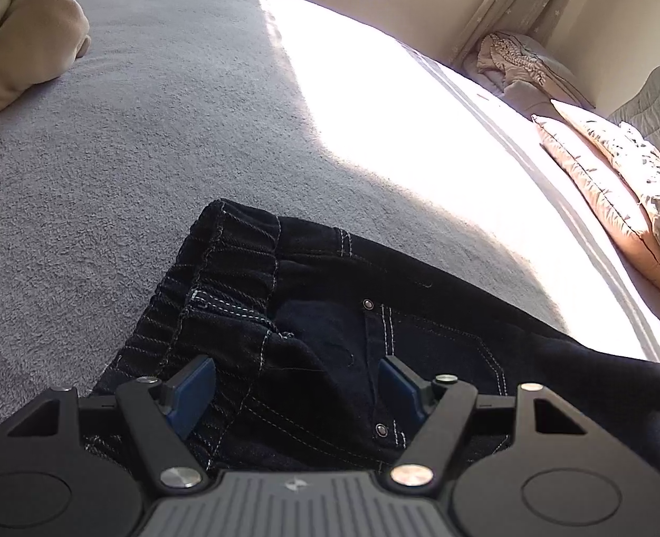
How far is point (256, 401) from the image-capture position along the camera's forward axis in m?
0.161

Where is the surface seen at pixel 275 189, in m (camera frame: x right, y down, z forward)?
(-0.042, -0.061, 0.300)

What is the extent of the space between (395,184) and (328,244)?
0.195 metres

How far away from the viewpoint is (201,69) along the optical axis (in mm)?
409

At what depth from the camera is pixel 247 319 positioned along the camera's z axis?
177 millimetres

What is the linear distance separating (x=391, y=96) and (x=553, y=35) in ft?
7.092

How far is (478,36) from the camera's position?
1.895m

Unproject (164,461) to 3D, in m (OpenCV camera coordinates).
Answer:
(-0.030, 0.036, 0.062)

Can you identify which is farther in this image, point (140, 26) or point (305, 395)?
point (140, 26)

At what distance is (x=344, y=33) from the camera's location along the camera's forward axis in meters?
0.904

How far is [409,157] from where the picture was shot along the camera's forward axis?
470mm

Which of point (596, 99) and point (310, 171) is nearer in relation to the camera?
point (310, 171)

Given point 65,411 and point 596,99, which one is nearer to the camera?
point 65,411

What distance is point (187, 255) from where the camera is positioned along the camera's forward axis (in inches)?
7.49

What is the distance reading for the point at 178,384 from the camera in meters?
0.102

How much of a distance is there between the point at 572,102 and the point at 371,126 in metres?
1.617

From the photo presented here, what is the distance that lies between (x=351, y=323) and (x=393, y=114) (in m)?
0.451
